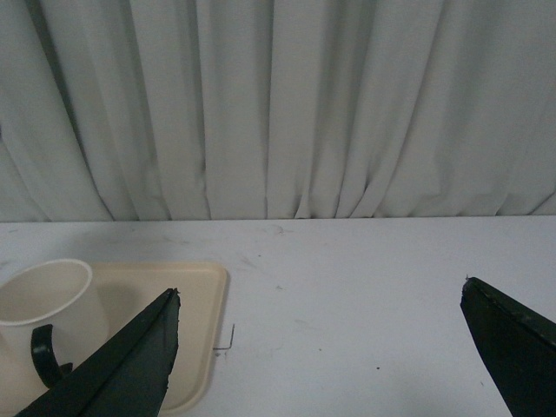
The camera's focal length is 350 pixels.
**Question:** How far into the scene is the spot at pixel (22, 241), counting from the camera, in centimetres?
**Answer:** Roughly 58.5 centimetres from the viewpoint.

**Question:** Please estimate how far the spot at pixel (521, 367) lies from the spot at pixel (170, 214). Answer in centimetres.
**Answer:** My estimate is 60.3 centimetres.

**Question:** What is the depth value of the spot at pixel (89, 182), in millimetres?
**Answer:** Looks like 575 millimetres.

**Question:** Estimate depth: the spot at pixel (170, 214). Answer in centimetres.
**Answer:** Roughly 62.5 centimetres.

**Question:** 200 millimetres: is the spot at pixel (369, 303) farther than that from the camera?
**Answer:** yes

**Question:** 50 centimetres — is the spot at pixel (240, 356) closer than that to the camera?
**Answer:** yes

